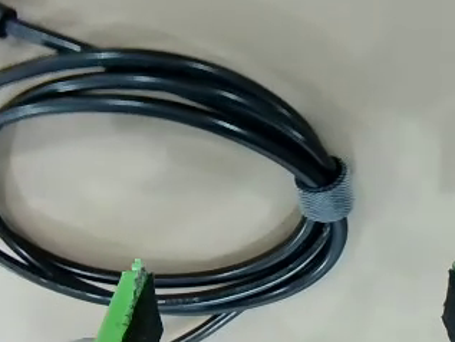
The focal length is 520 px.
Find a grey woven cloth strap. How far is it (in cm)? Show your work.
Position in the image: (325, 204)
Edges: (303, 215), (351, 180)
Span in pixels = √((351 - 303)² + (215 - 180)²) = 59 px
Physical span ≈ 1.9 cm
Depth = focal length · physical span / span in pixels = 520 · 1.9 / 59 = 16.7 cm
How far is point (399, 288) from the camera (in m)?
0.20
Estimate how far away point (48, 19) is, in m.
0.16
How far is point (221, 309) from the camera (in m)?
0.19
